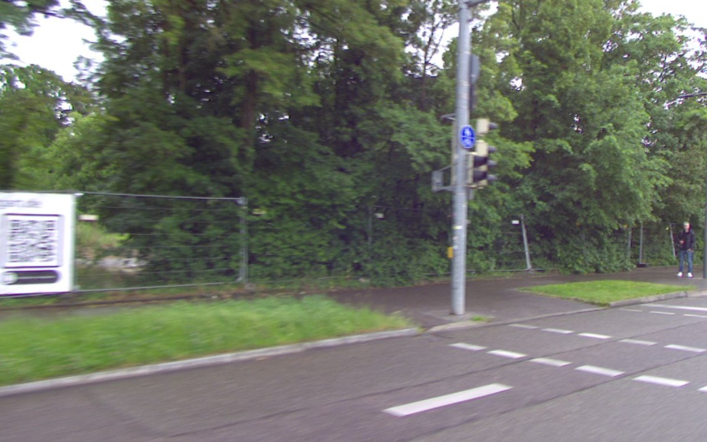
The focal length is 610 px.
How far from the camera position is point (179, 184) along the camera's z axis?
1409 centimetres

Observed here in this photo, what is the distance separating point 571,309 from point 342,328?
19.1 ft

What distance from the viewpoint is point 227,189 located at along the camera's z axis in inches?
621

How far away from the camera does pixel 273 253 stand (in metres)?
14.5

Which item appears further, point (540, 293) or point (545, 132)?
point (545, 132)

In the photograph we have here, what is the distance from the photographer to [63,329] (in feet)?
25.7

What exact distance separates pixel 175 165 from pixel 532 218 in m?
12.3

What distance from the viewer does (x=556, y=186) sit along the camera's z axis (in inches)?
786

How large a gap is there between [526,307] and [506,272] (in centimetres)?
687

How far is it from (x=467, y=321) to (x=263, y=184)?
227 inches

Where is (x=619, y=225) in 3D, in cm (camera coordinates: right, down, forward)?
(888, 13, 1998)

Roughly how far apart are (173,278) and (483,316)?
21.7ft

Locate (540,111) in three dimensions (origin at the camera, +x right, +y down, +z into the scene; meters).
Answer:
(6.43, -3.62, 20.74)

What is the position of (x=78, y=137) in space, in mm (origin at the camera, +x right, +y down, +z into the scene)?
(-6490, -1881, 14928)

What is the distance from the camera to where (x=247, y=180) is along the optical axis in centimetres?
1416

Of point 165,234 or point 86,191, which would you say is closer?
point 86,191

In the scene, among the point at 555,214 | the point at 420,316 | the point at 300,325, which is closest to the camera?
the point at 300,325

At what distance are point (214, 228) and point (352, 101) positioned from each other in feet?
17.1

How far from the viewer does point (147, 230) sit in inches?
530

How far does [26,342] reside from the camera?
23.2 ft

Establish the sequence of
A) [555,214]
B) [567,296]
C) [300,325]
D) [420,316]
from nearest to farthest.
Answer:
[300,325]
[420,316]
[567,296]
[555,214]

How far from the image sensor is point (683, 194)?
83.4 feet

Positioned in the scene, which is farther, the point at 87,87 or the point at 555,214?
the point at 555,214
